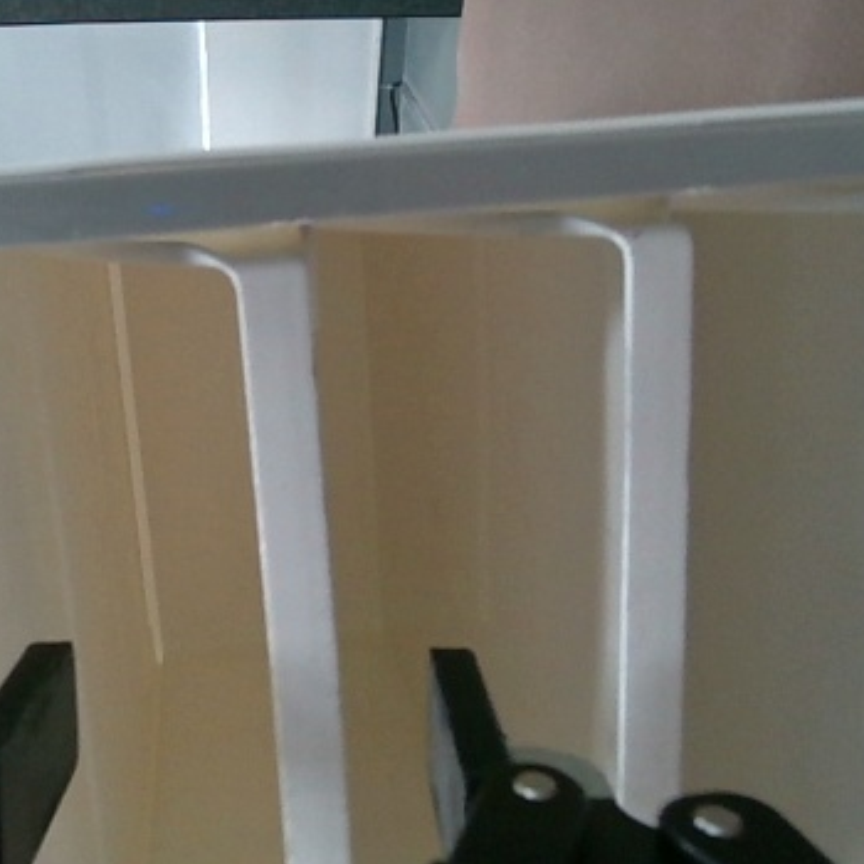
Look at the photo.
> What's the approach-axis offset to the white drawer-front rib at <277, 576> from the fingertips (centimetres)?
0.7 centimetres
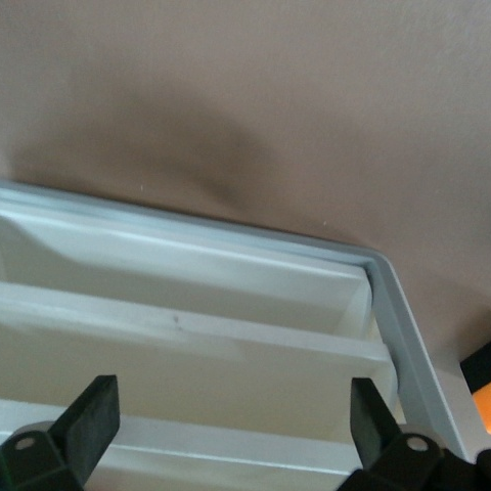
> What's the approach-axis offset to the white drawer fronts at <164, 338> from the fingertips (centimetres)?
4.6 centimetres
